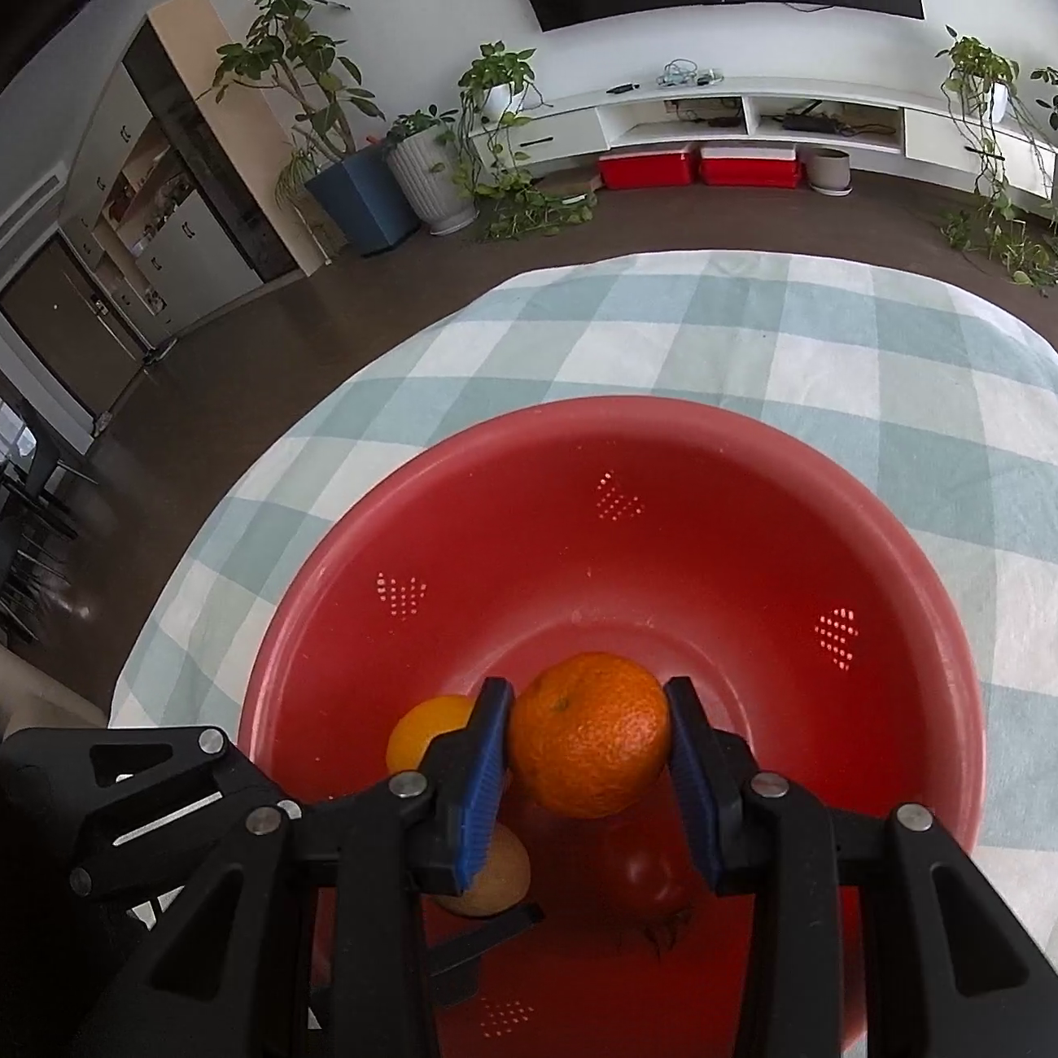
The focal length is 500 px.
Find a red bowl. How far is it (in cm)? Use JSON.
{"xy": [747, 456], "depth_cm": 12.0}
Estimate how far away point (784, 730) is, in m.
0.128
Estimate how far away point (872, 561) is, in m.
0.098
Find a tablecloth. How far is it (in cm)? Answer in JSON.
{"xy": [990, 391], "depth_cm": 16.7}
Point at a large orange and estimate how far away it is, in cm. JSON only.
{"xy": [592, 745], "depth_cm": 9.6}
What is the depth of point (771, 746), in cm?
12.9
